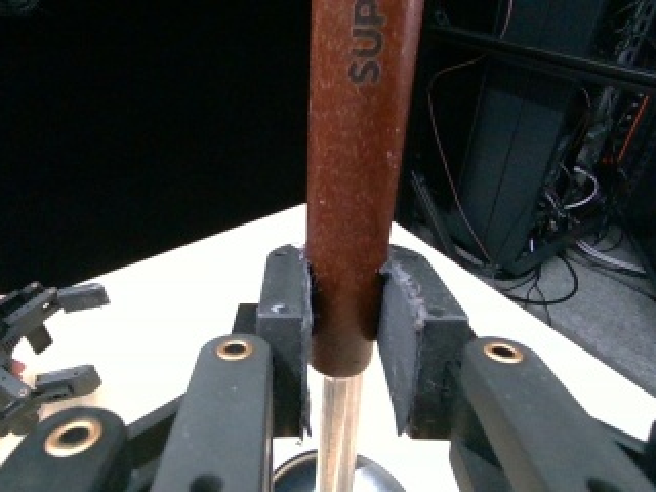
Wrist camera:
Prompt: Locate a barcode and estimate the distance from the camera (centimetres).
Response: The camera can't see the barcode from here.

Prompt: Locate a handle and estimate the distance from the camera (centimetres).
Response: [361, 152], 7.9 centimeters

